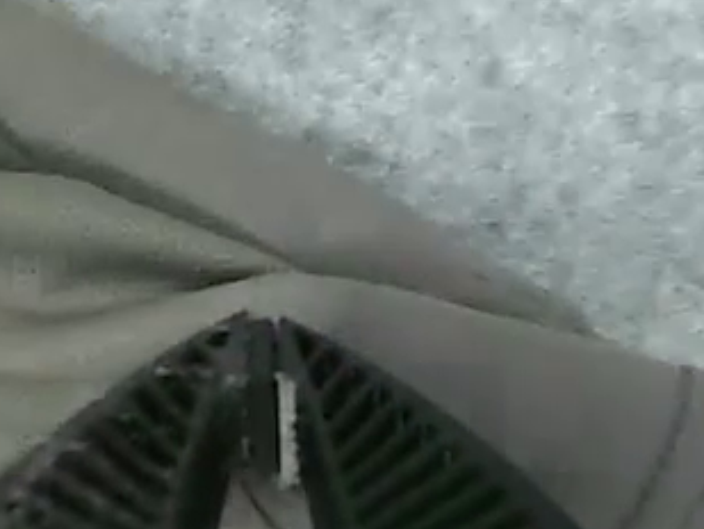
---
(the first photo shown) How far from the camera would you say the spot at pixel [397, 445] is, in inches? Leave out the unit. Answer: 4.2
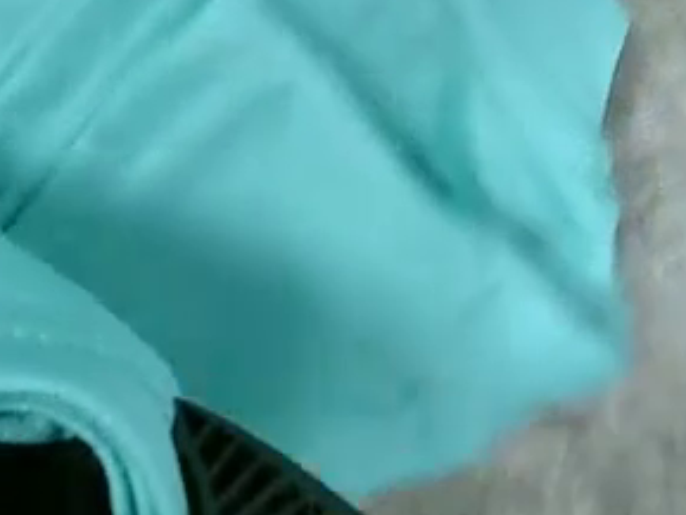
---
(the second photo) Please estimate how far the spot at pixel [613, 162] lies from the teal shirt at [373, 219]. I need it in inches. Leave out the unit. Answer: 2.2
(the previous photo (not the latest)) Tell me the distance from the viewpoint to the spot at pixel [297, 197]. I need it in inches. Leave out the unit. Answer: 6.1
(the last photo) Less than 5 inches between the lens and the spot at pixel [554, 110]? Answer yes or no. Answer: no
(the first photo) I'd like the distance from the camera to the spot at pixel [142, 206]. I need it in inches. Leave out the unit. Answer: 6.0
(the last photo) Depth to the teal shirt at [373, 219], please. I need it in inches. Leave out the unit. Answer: 7.2
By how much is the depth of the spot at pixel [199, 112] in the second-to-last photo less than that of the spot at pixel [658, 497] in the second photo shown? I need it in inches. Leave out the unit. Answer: 2.9
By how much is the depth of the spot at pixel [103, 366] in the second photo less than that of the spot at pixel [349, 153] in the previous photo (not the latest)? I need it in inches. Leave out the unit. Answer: 2.0
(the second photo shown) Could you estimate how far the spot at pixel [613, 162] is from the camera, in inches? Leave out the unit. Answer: 8.5
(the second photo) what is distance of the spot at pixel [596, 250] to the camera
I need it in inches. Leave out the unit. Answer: 7.7
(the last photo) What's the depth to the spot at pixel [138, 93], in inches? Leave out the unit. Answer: 6.7
